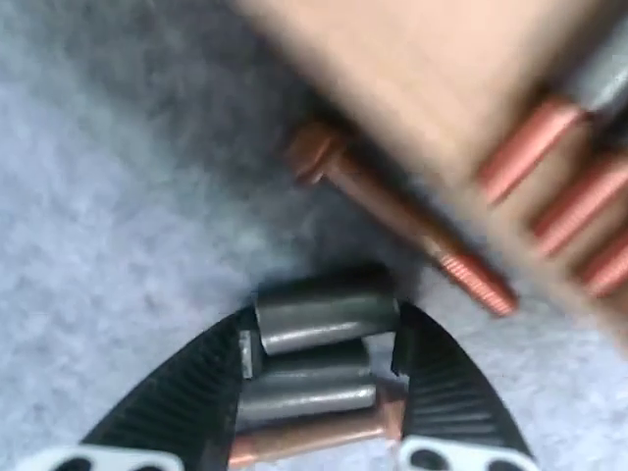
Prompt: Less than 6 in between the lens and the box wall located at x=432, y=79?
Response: Yep.

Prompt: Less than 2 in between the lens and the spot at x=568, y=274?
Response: Nope.

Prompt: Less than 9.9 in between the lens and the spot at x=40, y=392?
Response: Yep.

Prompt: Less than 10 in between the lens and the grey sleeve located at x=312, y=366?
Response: Yep.

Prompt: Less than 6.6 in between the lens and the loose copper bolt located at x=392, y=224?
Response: Yep.

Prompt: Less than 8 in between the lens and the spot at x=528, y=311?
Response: Yep.

